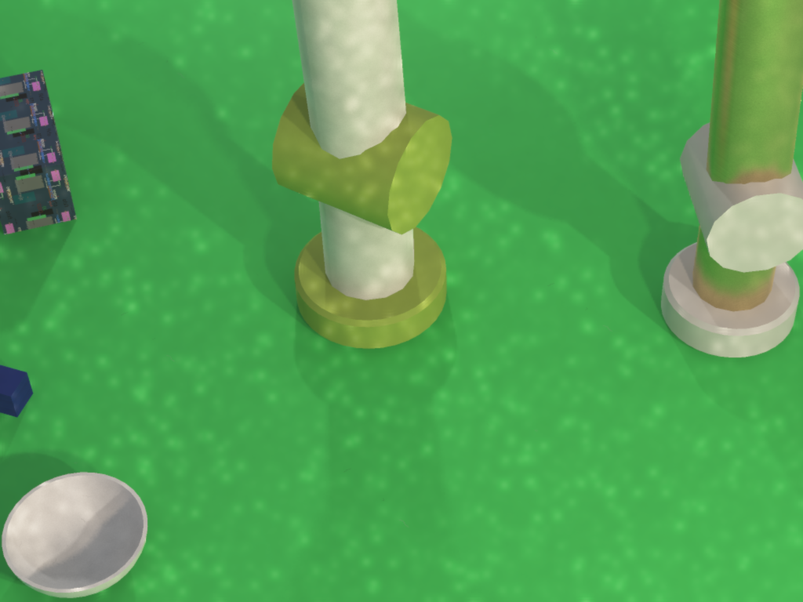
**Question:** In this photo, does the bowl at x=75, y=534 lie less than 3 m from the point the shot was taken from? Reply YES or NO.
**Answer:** YES

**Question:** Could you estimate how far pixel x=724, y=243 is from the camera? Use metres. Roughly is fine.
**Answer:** Estimated at 1.3 m.

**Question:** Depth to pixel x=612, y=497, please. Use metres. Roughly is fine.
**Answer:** 1.3 m, roughly.

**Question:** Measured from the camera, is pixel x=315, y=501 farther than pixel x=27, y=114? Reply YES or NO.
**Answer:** NO

